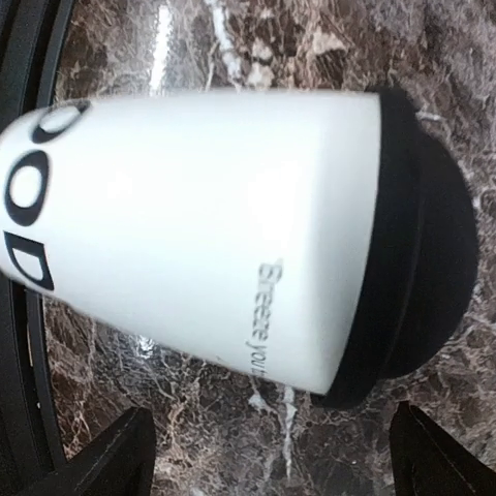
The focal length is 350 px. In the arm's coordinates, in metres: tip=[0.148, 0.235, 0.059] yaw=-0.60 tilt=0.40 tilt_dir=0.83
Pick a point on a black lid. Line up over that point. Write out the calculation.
Black lid: at (399, 286)
Where the gripper would land: (265, 364)
Gap right in the picture ~ 0.020 m
Gap up in the picture ~ 0.047 m
Picture right, in the arm's axes = (cos(yaw), sin(yaw)) = (cos(-0.60), sin(-0.60)) = (0.825, -0.565)
Picture up, in the arm's axes = (-sin(yaw), cos(yaw)) = (0.565, 0.825)
Move = gap right * picture right + gap up * picture up = 0.020 * (0.825, -0.565) + 0.047 * (0.565, 0.825) = (0.043, 0.027) m
Goal = tip + move = (0.148, 0.235) + (0.043, 0.027) = (0.191, 0.262) m
Distance to move = sqrt(0.043**2 + 0.027**2) = 0.051 m
Lined up before the move (within 0.02 m)? 0.051 >= 0.02, so no
